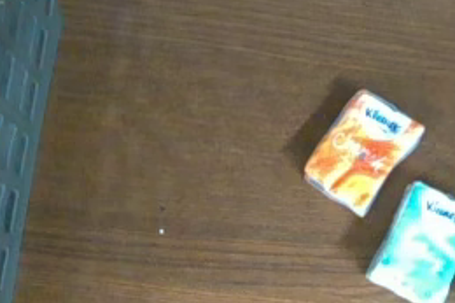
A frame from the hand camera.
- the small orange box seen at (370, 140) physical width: 5 centimeters
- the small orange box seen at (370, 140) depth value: 40 centimeters
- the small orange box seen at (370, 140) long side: 8 centimeters
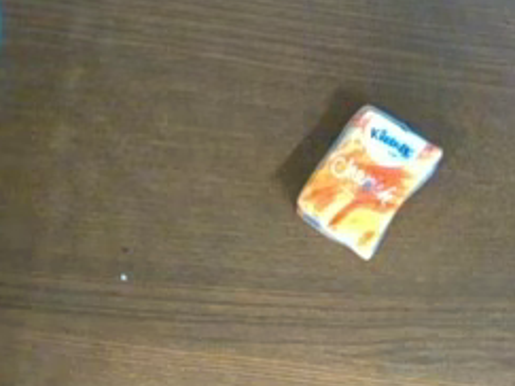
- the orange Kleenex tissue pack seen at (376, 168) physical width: 5 centimeters
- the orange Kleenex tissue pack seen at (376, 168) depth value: 40 centimeters
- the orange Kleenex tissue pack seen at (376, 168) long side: 8 centimeters
